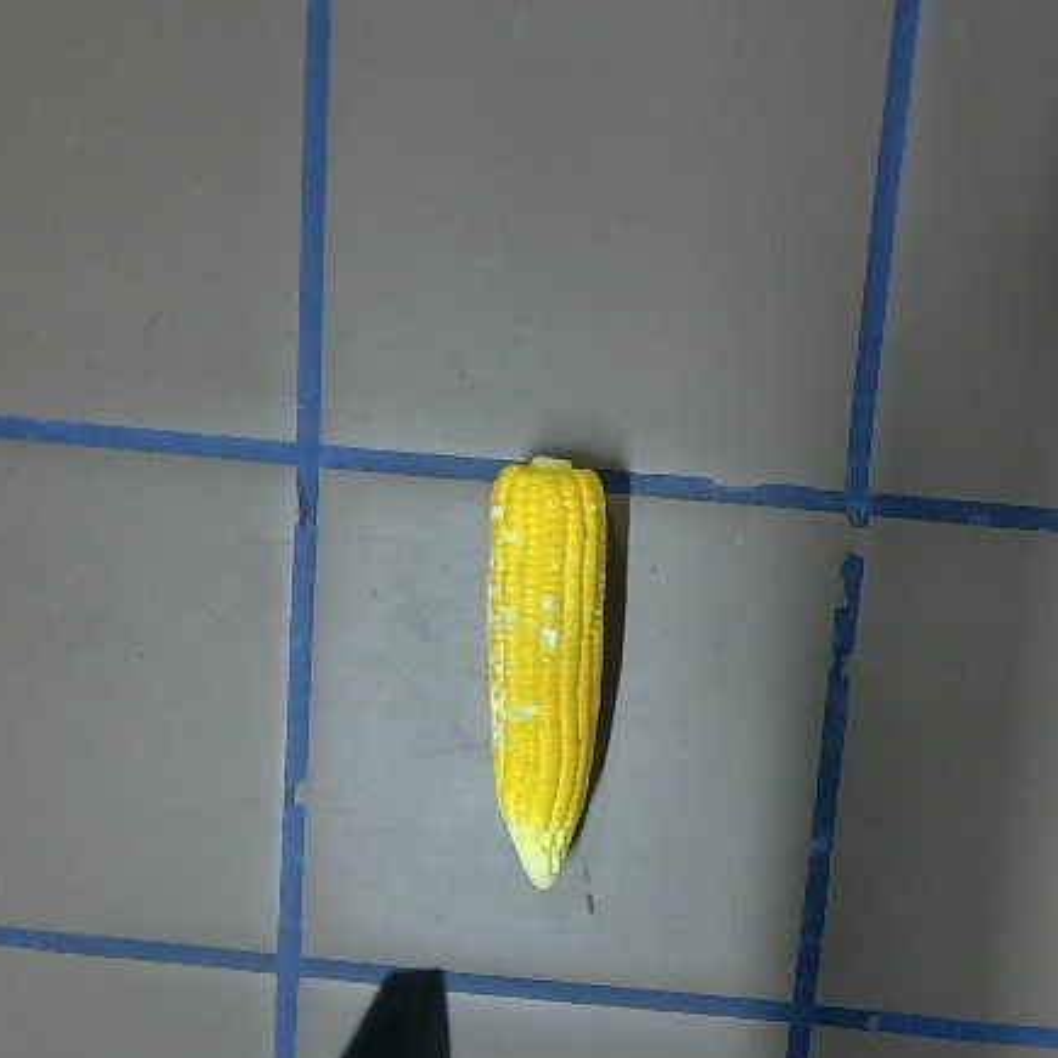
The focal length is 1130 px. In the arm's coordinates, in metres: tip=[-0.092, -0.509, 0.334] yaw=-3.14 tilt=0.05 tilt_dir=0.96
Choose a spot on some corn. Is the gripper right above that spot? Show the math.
Corn: at (550, 511)
Spot straight below the gripper: (745, 607)
Gap right in the picture: about -0.080 m
Gap up in the picture: about 0.045 m
Picture right, in the arm's axes = (cos(yaw), sin(yaw)) = (cos(-3.14), sin(-3.14)) = (-1.000, -0.002)
Picture up, in the arm's axes = (-sin(yaw), cos(yaw)) = (0.002, -1.000)
Move = gap right * picture right + gap up * picture up = -0.080 * (-1.000, -0.002) + 0.045 * (0.002, -1.000) = (0.080, -0.045) m
Target = tip + move = (-0.092, -0.509) + (0.080, -0.045) = (-0.012, -0.554) m
Length of the move = sqrt(0.080^2 + (-0.045)^2) = 0.092 m
Lined up (within 0.02 m)? 0.092 >= 0.02, so no
